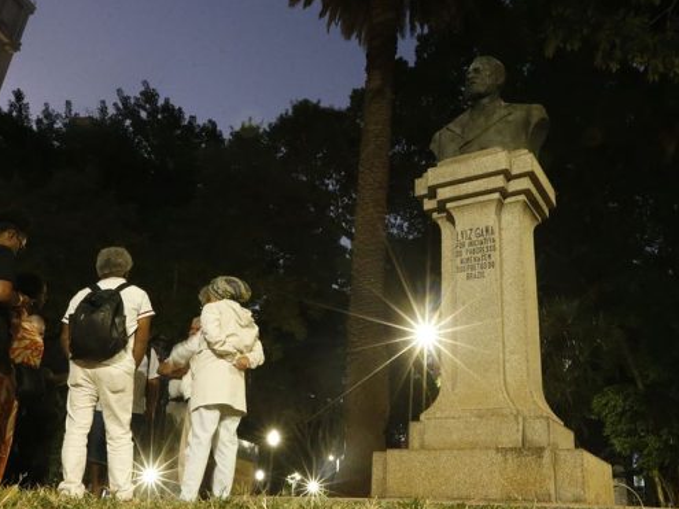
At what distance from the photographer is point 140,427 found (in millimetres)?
7625

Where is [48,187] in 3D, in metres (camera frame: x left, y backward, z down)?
(7.04, -16.75, -1.64)

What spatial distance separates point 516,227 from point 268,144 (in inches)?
788

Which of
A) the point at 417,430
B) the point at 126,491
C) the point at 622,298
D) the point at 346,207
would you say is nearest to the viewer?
the point at 126,491

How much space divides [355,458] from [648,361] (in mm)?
12649

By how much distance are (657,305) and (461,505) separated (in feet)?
53.7

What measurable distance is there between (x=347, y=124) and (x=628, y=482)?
17935mm

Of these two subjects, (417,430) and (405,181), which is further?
(405,181)

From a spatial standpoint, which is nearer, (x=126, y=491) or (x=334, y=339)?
(x=126, y=491)

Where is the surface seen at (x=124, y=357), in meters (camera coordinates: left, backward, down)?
(1.64, -5.31, 0.78)

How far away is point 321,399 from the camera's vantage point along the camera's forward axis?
26509 millimetres

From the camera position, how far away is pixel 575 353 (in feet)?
70.1

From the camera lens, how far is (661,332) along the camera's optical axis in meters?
19.3

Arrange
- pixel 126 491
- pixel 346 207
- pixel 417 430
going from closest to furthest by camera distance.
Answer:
pixel 126 491
pixel 417 430
pixel 346 207

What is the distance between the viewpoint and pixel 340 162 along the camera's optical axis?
24957 millimetres

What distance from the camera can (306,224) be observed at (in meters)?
22.6

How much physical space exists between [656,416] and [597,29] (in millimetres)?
14631

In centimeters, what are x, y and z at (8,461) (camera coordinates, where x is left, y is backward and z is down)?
(302, -638, 189)

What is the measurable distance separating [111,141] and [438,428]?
738 inches

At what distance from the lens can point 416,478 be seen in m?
6.04

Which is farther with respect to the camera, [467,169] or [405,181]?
[405,181]

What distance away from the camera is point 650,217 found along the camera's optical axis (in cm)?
2035

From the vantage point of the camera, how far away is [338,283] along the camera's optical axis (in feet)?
79.1
